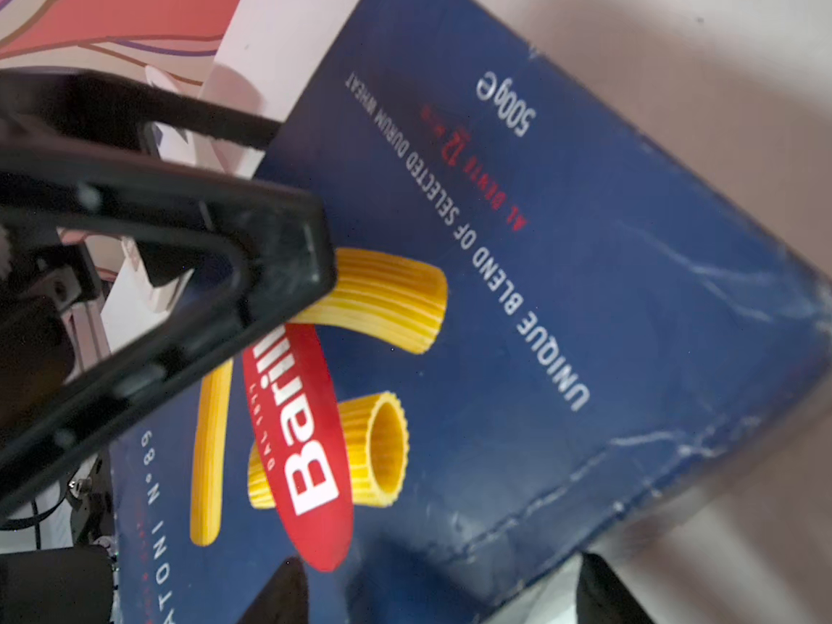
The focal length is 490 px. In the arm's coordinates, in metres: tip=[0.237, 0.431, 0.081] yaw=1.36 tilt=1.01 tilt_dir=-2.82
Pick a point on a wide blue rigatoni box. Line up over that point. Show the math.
Wide blue rigatoni box: pixel (517, 322)
Going straight down, the gripper lands at: (426, 581)
Offset right in the picture ≈ 0.027 m
Offset up in the picture ≈ 0.042 m
Picture right, in the arm's axes = (cos(yaw), sin(yaw)) = (cos(1.36), sin(1.36)) = (0.209, 0.978)
Picture up, in the arm's axes = (-sin(yaw), cos(yaw)) = (-0.978, 0.209)
Move = offset right × picture right + offset up × picture up = 0.027 × (0.209, 0.978) + 0.042 × (-0.978, 0.209) = (-0.035, 0.035) m
Goal = tip + move = (0.237, 0.431) + (-0.035, 0.035) = (0.202, 0.466) m
Distance to move = √((-0.035)² + 0.035²) = 0.049 m
Lined up before moving (within 0.02 m)? 0.049 ≥ 0.02, so no
